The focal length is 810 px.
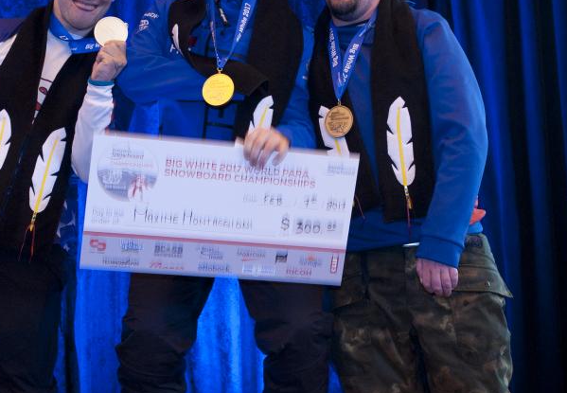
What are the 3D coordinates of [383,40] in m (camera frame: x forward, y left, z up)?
(2.37, -0.29, 0.46)

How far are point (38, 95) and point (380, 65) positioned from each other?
3.32 feet

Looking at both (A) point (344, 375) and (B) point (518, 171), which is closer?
(A) point (344, 375)

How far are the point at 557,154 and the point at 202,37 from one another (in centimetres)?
170

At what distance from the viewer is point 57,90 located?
94.0 inches

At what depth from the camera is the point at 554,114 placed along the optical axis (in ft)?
11.0

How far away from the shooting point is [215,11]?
7.84ft

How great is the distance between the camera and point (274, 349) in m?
2.23

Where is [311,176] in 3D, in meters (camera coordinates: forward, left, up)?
(2.11, -0.07, 0.05)

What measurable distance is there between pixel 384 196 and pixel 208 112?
1.83 ft

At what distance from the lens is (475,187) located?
7.38ft

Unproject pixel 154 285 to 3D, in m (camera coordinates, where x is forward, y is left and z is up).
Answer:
(2.25, 0.36, -0.25)

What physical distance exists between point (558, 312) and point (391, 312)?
1.24 m

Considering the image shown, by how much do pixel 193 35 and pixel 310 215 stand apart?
0.66m

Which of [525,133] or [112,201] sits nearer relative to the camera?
[112,201]

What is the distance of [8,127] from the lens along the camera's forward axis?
7.67 feet

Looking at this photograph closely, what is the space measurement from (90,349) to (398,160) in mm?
1618

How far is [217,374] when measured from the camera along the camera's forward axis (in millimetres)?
3296

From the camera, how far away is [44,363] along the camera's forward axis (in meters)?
2.34

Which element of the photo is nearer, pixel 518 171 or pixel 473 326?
pixel 473 326

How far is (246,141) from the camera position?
6.83 ft
